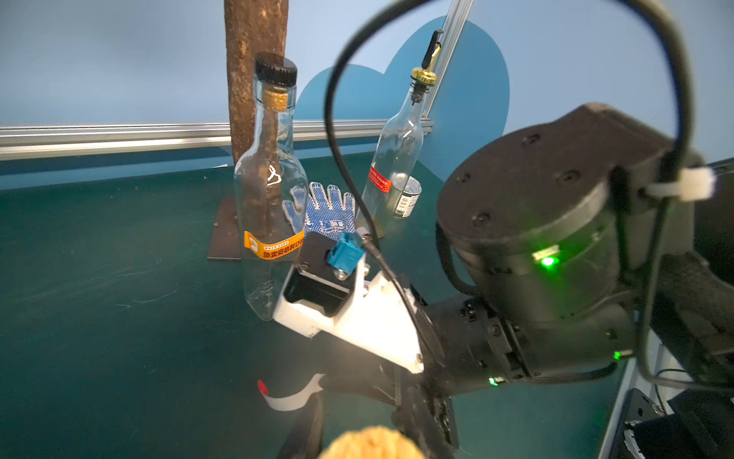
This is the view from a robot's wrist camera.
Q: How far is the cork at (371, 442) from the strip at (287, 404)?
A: 24.9 centimetres
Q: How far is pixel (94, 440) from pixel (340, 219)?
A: 38.6 centimetres
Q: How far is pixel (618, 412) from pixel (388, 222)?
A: 44.9 centimetres
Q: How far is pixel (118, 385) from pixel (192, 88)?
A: 41.9 centimetres
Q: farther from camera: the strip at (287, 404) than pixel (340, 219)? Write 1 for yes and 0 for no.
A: 0
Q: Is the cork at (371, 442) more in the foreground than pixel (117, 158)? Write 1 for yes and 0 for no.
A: 1
